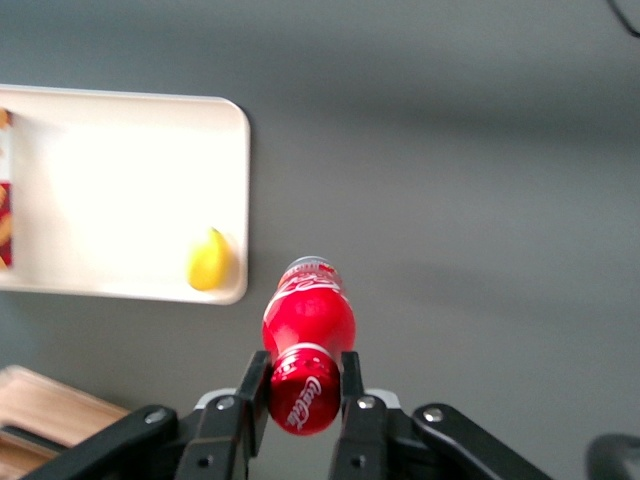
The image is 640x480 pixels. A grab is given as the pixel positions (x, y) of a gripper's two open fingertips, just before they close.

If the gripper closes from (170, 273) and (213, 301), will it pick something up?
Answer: No

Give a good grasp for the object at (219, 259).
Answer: [[186, 255], [238, 259]]

